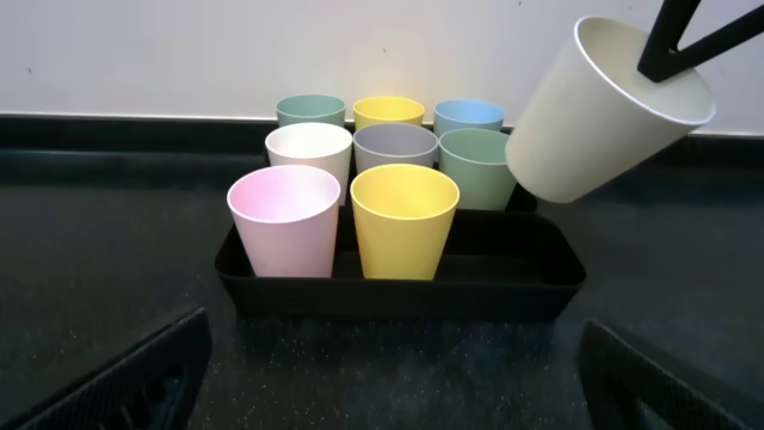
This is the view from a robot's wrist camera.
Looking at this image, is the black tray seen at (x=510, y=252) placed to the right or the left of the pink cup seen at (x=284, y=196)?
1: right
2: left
1
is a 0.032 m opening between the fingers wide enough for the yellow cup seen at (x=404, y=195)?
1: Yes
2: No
2
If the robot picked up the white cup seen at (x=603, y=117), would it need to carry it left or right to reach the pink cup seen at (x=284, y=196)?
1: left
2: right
1
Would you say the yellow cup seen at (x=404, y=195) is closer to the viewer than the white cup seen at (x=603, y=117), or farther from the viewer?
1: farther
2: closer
1
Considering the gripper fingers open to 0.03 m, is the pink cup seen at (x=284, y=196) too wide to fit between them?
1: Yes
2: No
1
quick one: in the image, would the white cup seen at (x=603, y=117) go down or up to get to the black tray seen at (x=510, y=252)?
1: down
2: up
1
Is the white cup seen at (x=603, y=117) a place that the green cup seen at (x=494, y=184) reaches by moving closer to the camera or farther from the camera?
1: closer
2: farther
1
